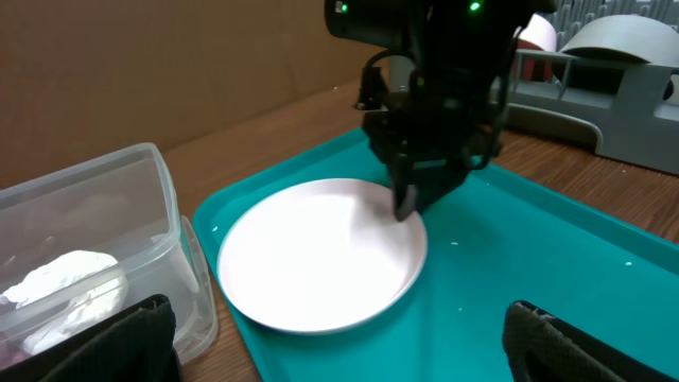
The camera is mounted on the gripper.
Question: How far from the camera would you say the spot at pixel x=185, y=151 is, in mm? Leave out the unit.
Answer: 558

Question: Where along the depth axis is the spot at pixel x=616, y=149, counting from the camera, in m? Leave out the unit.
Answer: 0.372

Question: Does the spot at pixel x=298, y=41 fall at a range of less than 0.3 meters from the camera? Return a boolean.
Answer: False

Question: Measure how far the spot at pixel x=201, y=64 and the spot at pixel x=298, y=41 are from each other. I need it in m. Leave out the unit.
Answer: 0.174

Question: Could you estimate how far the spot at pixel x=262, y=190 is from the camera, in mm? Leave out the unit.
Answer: 426

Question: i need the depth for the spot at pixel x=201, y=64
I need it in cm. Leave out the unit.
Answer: 54.5

